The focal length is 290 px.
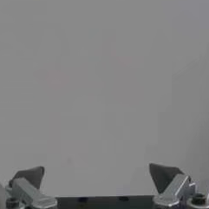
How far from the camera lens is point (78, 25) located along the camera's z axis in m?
0.53

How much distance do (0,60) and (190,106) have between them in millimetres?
359

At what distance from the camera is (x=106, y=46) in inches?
20.98

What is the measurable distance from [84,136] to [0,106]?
0.518 feet

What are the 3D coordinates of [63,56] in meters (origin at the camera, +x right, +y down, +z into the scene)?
(-0.075, -0.088, 0.519)

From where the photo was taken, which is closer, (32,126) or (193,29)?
(32,126)

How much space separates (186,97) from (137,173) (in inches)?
6.70

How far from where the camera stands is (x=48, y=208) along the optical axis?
14.2 cm

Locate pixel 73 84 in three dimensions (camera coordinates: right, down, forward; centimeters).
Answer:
(-5.7, -3.6, 51.7)

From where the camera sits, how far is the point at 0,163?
1.598ft

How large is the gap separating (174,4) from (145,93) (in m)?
0.18

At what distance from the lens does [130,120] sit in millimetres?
526

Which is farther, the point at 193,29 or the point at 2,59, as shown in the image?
the point at 193,29

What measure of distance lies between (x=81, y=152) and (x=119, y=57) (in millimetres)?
186

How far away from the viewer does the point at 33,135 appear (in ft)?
1.64

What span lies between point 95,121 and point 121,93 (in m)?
0.07

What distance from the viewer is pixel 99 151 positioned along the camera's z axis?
1.682 ft

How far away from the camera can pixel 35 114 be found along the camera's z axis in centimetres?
50.3

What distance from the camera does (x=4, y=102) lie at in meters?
0.50

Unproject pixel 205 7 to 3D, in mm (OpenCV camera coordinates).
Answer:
(196, -190, 571)
